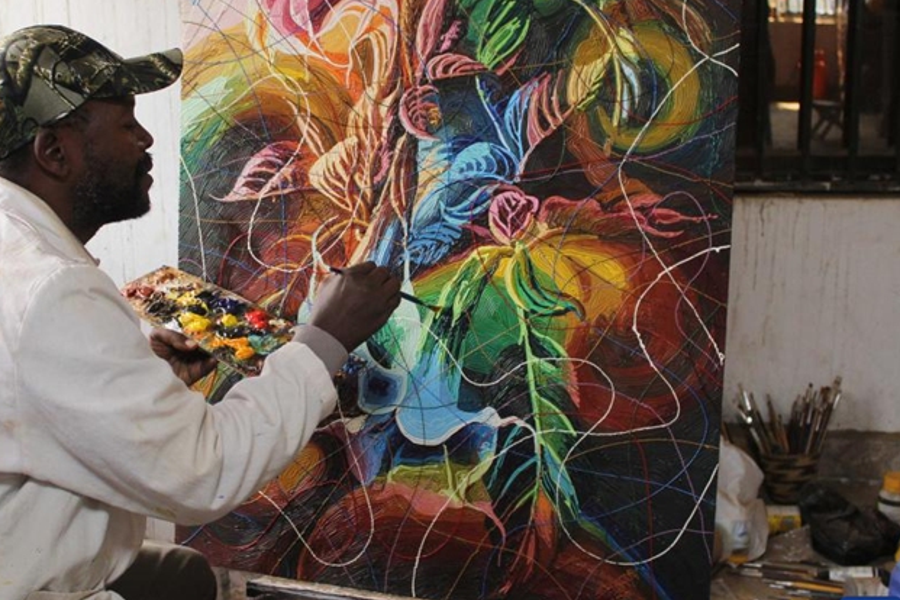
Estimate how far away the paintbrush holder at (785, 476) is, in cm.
314.6
